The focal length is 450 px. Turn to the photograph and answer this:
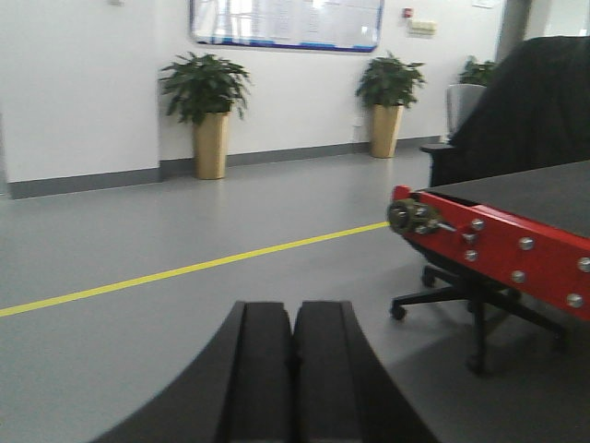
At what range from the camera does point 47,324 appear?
5.600ft

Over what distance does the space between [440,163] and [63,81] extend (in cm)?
247.1

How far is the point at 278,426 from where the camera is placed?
0.083 m

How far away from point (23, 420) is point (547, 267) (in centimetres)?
136.4

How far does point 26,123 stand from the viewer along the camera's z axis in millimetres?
3039

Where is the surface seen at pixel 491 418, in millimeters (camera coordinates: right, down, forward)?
(600, 632, 1333)

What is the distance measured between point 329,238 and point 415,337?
95.5 cm

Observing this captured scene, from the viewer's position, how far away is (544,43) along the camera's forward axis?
5.615 ft

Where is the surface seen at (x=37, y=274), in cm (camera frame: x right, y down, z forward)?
(-111.5, 33.2, 206.9)

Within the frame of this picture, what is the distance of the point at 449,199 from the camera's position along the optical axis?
915 mm

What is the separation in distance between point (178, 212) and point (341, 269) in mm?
1207

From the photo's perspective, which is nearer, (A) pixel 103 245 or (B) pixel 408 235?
(B) pixel 408 235

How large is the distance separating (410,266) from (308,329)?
227.3 centimetres

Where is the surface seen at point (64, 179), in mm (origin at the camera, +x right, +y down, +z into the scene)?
(-1563, -151, 3248)

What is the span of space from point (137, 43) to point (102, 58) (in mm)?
372

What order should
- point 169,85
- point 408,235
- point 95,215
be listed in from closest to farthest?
point 408,235
point 95,215
point 169,85

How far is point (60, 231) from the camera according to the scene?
255.6 centimetres

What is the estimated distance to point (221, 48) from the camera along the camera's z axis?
3.677 metres

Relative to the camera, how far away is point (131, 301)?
1875 millimetres

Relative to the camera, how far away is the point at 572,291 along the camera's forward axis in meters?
0.682

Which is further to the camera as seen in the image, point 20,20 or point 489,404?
point 20,20

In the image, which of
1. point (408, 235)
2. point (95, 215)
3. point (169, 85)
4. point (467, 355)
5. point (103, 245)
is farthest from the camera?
point (169, 85)
